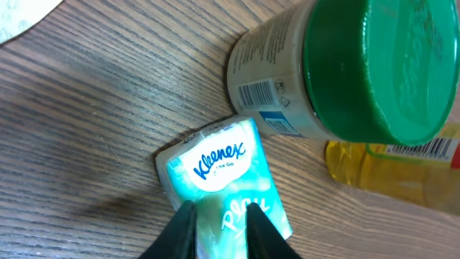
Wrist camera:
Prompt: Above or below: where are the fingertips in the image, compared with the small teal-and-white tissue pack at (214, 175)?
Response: In the image, the fingertips are below the small teal-and-white tissue pack at (214, 175).

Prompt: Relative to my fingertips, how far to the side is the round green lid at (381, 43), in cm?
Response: Maybe 4.6 centimetres right.

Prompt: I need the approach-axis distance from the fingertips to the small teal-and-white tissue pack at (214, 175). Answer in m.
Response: Something like 0.015 metres.

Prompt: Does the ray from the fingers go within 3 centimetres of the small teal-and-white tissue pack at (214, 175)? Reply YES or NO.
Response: YES

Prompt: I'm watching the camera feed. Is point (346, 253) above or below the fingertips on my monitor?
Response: Point (346, 253) appears below the fingertips in the image.

